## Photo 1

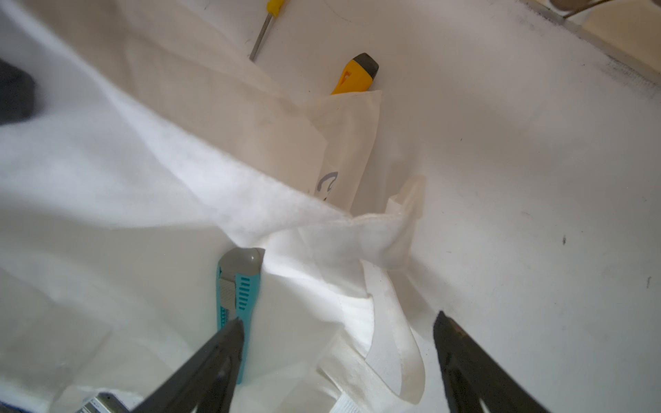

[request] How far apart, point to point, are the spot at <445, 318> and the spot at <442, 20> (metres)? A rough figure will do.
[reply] 0.36
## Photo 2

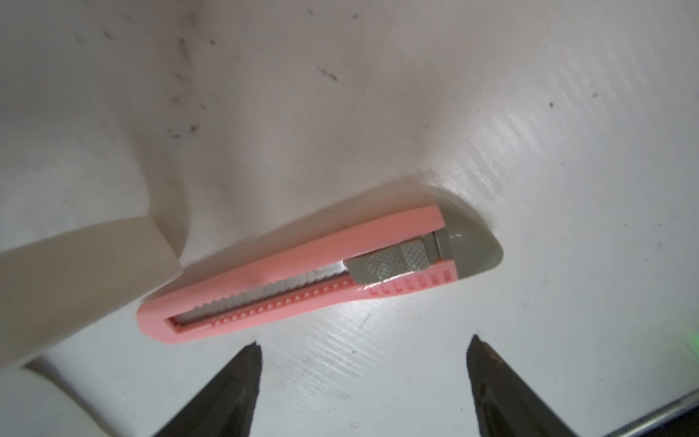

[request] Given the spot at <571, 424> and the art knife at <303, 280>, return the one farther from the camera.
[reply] spot at <571, 424>
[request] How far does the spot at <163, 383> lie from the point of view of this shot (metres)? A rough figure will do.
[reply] 0.15
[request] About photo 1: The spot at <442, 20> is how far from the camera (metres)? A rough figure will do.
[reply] 0.31
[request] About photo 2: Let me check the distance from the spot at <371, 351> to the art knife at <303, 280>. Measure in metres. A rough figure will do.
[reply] 0.06
